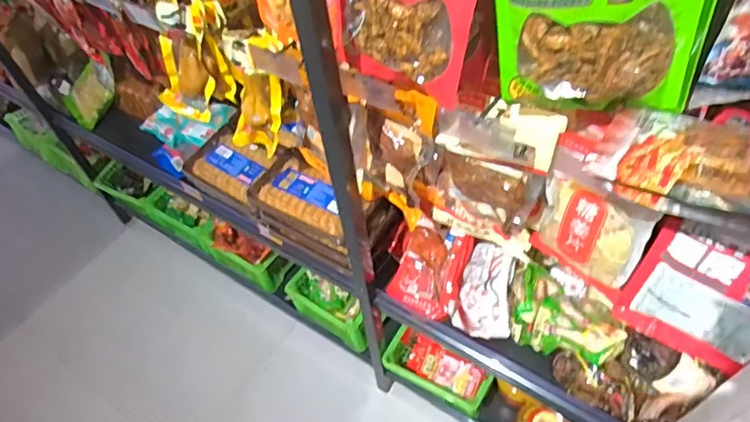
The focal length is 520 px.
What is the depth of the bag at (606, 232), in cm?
71.3
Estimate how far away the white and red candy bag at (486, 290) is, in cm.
101.6
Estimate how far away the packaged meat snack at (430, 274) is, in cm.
106.7
